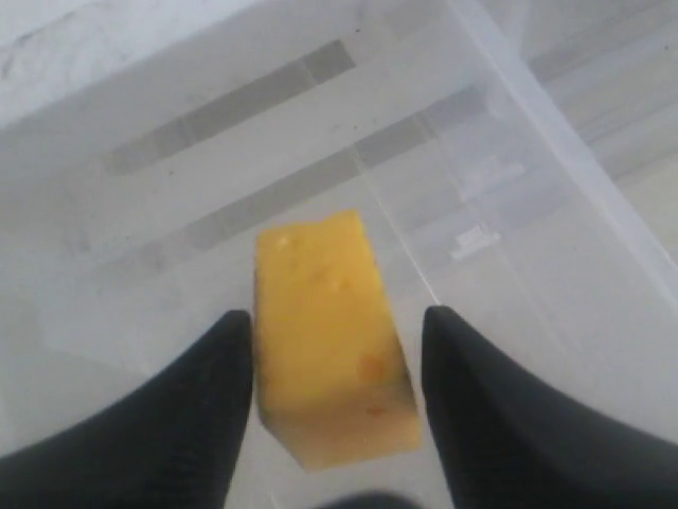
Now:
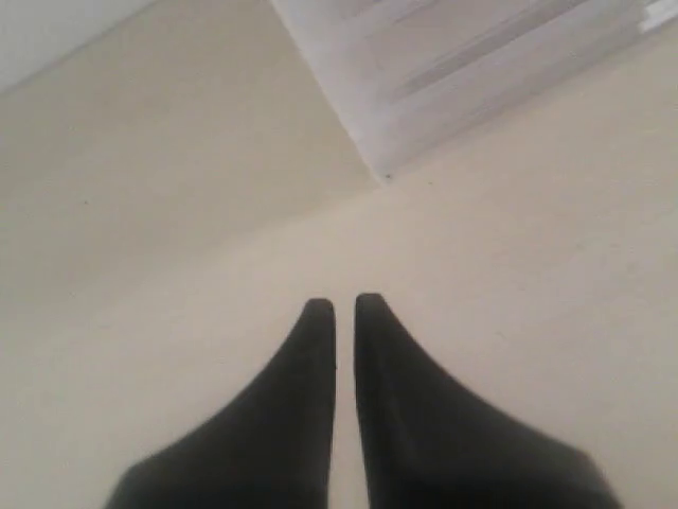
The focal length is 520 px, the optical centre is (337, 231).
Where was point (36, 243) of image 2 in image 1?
out of view
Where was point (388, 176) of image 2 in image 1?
hidden
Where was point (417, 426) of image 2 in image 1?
on the gripper
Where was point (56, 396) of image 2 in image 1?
out of view
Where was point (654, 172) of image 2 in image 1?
hidden
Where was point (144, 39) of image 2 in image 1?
out of view
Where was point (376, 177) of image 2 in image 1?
hidden
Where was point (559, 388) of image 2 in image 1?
out of view
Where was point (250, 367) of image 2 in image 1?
out of view
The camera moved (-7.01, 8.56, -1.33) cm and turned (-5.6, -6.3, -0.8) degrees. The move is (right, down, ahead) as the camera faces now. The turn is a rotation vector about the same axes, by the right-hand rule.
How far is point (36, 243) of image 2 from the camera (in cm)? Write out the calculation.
Match in image 1: out of view, so can't triangulate
Depth by eye ≈ 42.0 cm
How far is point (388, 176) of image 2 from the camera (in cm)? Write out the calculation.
Match in image 1: hidden, so can't triangulate
Depth by eye ≈ 34.9 cm
